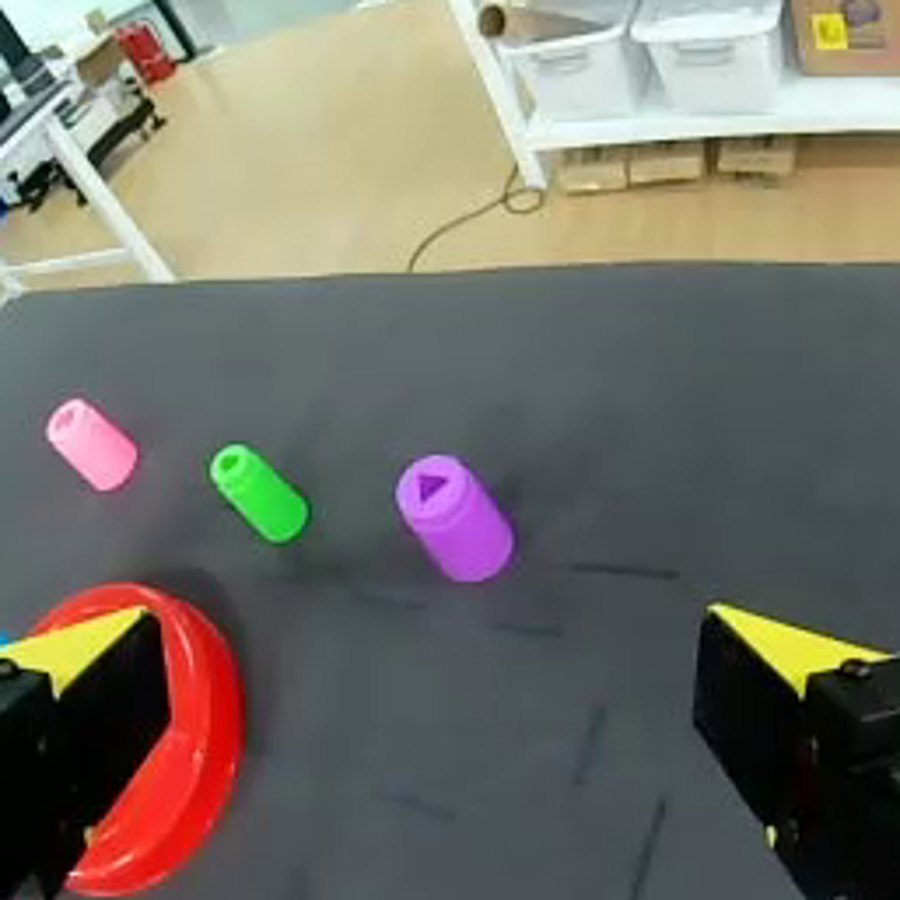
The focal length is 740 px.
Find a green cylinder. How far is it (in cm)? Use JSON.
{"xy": [243, 474], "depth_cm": 34.5}
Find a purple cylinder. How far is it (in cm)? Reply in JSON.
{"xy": [446, 506], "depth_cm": 28.3}
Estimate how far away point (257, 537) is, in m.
0.38
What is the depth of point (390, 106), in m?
2.41
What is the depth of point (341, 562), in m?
0.35
